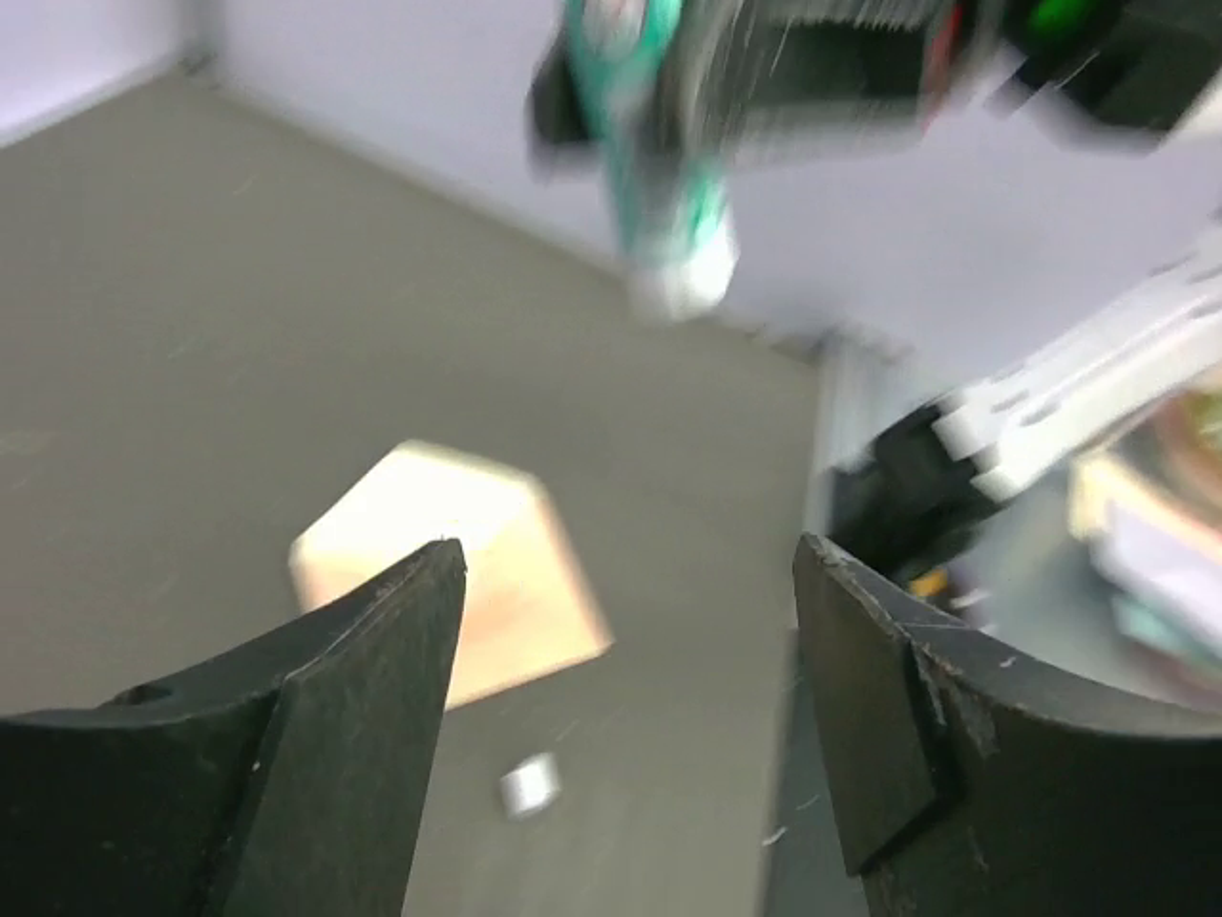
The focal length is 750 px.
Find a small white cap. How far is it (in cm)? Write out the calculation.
Location: (531, 784)
Edge pixels: (503, 795), (557, 777)
Span in the image = sqrt((557 - 503)^2 + (795 - 777)^2) = 57 px
Actual span ≈ 3.1 cm
Depth = focal length * actual span / span in the image = 750 * 3.1 / 57 = 40.8 cm
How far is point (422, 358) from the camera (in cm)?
58.7
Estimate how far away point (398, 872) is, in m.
0.111
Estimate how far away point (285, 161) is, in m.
0.691
